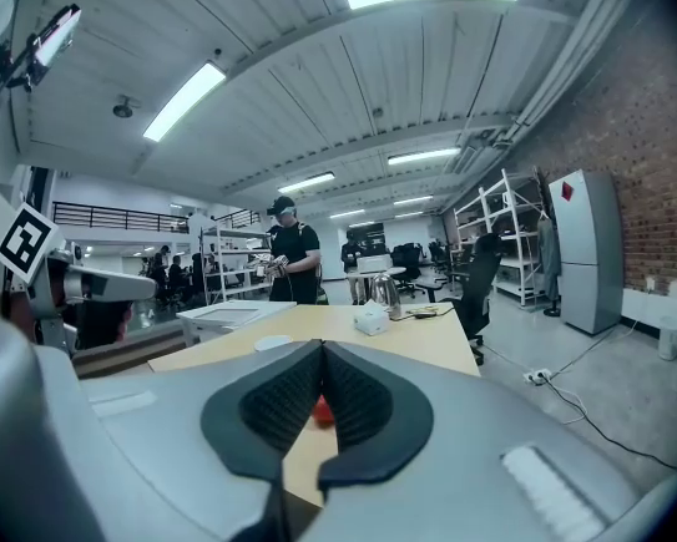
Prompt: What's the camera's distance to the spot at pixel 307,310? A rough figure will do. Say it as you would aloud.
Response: one hundred nineteen centimetres

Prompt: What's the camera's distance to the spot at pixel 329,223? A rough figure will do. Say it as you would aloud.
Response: five hundred seventy-two centimetres

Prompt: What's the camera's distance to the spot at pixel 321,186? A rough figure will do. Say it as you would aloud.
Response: four hundred thirty centimetres

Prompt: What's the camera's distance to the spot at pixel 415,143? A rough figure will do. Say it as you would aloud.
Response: two hundred seventy-four centimetres

